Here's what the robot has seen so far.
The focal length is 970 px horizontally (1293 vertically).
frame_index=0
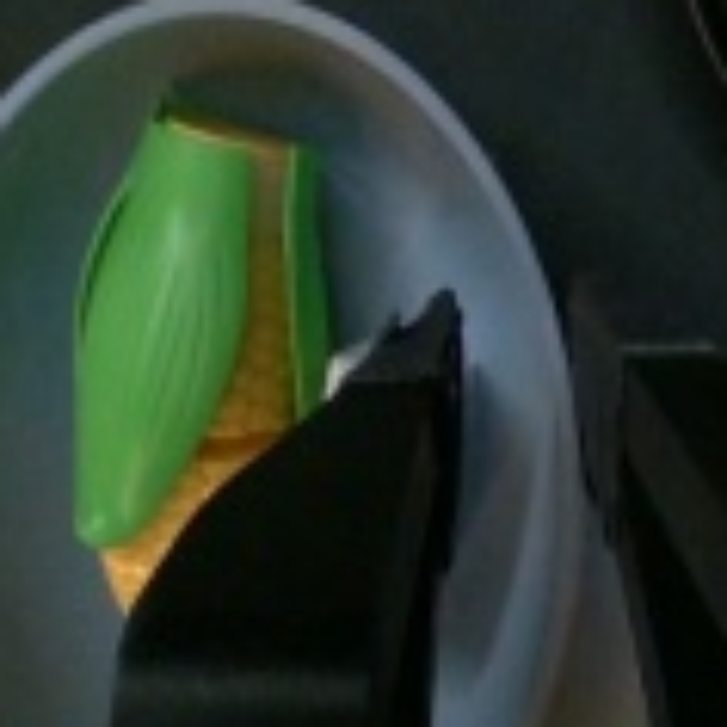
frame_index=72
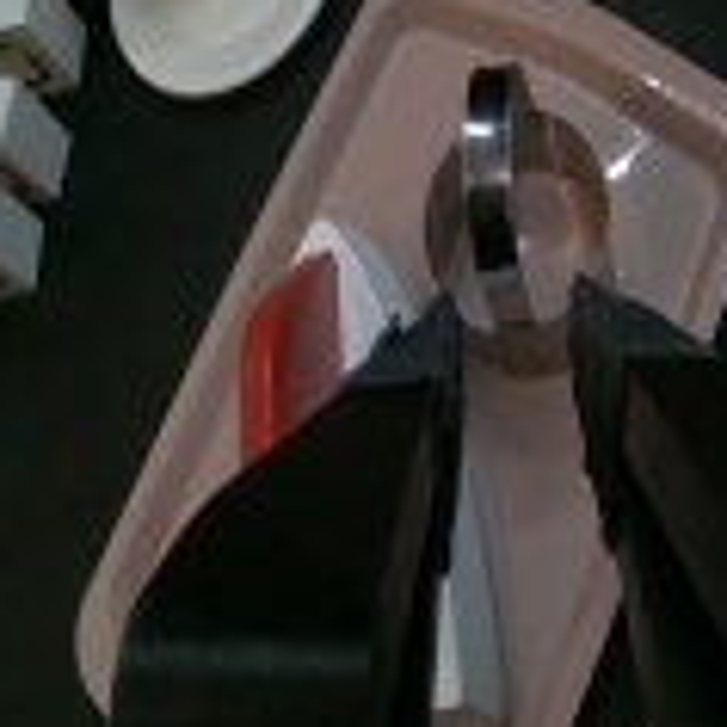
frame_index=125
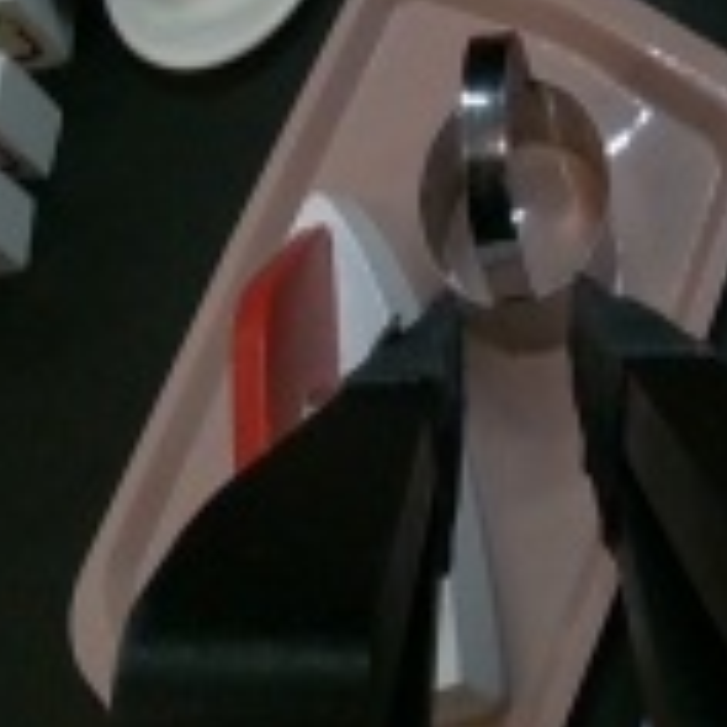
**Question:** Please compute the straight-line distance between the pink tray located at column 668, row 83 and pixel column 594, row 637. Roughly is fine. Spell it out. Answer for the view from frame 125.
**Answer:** thirteen centimetres

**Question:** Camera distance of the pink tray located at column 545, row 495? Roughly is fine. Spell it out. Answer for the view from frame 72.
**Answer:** thirty centimetres

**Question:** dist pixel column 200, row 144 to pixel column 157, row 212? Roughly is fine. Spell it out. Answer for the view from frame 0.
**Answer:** one centimetre

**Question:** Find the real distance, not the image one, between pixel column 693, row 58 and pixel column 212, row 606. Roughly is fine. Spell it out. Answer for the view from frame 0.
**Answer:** fifteen centimetres

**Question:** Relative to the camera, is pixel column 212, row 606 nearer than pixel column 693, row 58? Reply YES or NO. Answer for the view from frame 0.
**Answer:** YES

